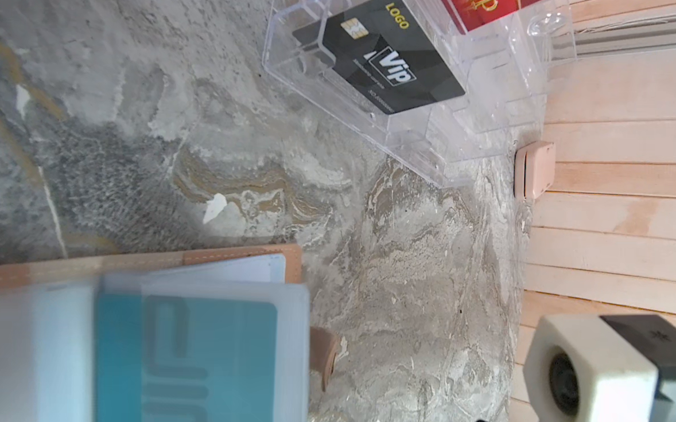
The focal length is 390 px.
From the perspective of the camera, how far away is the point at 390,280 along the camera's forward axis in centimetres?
27.0

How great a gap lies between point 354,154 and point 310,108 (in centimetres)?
4.1

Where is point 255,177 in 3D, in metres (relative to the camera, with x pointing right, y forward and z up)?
(-0.034, 0.177, 0.013)

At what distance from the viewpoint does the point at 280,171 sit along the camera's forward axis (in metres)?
0.188

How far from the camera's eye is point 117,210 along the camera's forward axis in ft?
0.452

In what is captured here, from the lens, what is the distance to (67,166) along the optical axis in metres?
0.127

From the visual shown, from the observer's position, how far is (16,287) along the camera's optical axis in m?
0.119

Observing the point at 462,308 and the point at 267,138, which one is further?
the point at 462,308

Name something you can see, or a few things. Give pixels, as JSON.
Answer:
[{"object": "acrylic rack", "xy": [402, 143]}, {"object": "teal card", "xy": [187, 375]}]

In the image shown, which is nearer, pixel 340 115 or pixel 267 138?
pixel 267 138

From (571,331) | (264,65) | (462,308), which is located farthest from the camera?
(462,308)

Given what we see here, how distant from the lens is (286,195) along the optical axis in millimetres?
191

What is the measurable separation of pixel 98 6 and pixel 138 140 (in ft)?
0.121

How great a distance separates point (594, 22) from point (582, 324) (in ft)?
2.314

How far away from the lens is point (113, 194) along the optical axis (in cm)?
13.6

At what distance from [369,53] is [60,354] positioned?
15.8 cm

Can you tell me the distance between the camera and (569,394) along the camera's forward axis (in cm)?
10.2

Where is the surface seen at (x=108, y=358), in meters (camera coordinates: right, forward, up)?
(-0.066, 0.126, -0.041)
